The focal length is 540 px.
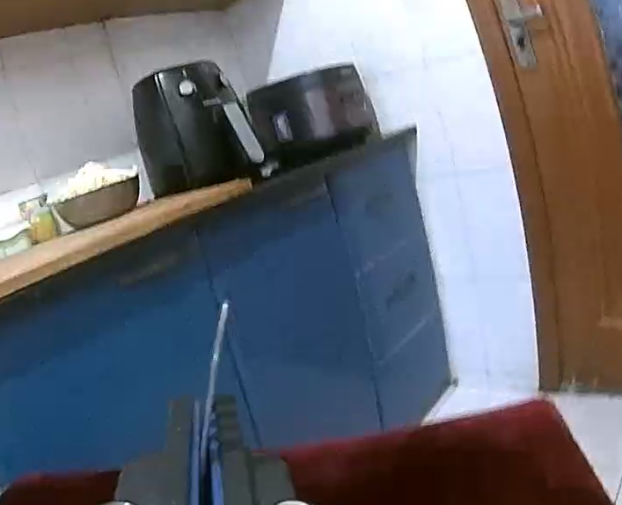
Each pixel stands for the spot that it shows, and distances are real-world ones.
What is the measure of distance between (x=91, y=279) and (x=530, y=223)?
1.06 meters

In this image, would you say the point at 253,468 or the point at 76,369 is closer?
the point at 253,468

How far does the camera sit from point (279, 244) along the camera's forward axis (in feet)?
3.41

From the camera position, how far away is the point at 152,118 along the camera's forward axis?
113.9 cm

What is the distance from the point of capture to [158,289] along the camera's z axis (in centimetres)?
82.0

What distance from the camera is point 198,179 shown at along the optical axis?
113.5 centimetres

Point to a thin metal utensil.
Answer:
[216, 356]

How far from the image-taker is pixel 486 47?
3.974ft

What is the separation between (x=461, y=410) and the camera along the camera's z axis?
1.48 metres

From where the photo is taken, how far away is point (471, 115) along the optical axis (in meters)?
1.31

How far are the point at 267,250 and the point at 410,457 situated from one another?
0.64 m

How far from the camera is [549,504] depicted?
1.043 ft

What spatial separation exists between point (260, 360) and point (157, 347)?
0.770 feet

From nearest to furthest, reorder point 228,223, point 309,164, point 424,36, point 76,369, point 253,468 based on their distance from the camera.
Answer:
point 253,468 → point 76,369 → point 228,223 → point 309,164 → point 424,36

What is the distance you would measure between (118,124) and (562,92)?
44.06 inches

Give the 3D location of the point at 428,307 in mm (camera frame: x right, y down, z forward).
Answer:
(332, 150, 1491)

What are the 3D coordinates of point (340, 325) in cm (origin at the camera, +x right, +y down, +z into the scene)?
(6.7, 15.9, 117.8)

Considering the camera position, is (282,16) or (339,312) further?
(282,16)
